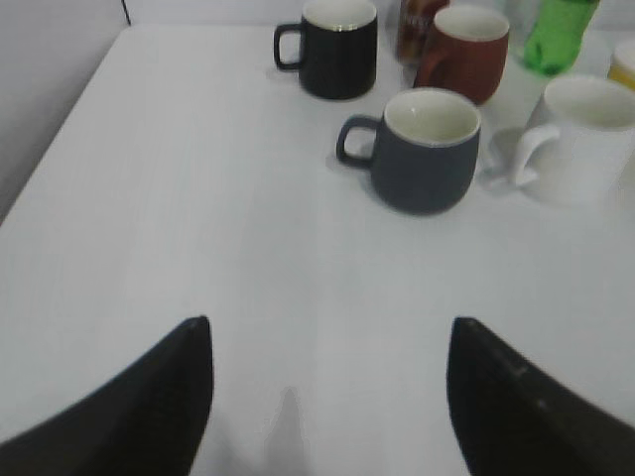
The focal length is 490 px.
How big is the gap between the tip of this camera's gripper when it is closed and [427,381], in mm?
228

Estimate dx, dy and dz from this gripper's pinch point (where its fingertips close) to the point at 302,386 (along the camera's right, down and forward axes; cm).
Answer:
(-1.3, 7.4, 20.3)

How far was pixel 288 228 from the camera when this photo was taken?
0.419m

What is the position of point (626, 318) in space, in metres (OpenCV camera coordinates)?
(0.225, 0.071, 0.358)

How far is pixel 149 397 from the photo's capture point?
83 millimetres

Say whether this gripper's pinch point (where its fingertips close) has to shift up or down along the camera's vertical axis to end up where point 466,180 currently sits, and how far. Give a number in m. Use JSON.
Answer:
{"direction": "up", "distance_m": 0.069}

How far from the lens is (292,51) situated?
629 mm

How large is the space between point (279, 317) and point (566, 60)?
474 millimetres

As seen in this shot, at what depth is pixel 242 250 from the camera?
0.403 metres

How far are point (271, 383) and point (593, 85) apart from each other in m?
0.378

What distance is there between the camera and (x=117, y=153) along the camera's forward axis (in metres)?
0.488

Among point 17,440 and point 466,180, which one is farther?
point 466,180

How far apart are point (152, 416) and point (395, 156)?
32.9cm

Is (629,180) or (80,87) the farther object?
(80,87)

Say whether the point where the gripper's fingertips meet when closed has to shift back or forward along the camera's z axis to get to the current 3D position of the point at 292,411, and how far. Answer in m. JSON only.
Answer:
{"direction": "forward", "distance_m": 0.192}

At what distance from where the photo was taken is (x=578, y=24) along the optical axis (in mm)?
550

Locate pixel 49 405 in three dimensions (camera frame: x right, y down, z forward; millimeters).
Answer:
(-172, 118, 315)

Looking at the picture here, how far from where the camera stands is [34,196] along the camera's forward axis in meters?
0.445

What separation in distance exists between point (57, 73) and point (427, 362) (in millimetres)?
500

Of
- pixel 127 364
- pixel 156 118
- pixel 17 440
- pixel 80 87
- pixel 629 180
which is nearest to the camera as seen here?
pixel 17 440

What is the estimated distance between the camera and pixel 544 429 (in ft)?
0.238

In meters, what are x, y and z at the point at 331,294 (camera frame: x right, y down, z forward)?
(0.011, 0.056, 0.373)

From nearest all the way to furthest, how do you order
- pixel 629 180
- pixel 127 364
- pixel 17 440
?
pixel 17 440 < pixel 127 364 < pixel 629 180

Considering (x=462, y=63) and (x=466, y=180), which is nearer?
(x=466, y=180)

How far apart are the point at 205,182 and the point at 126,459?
0.401 m

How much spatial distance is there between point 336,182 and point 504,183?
157 mm

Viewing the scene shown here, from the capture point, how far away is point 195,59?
0.615 m
